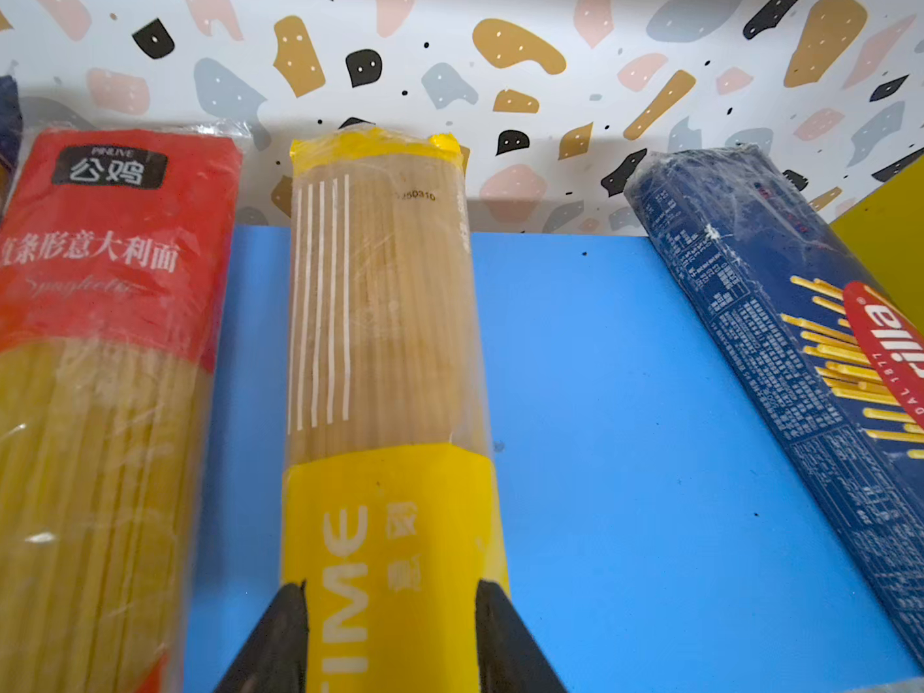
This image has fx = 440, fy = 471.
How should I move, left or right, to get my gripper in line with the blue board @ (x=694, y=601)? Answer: Right.
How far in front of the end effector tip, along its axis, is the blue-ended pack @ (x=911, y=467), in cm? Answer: 6.5 cm.
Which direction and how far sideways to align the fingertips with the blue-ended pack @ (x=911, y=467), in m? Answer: 0.192 m right.
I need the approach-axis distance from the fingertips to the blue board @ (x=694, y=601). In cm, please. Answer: 4.9 cm.
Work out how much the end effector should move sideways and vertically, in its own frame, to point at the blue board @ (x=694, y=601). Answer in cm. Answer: 11.5 cm right and 6.3 cm down.
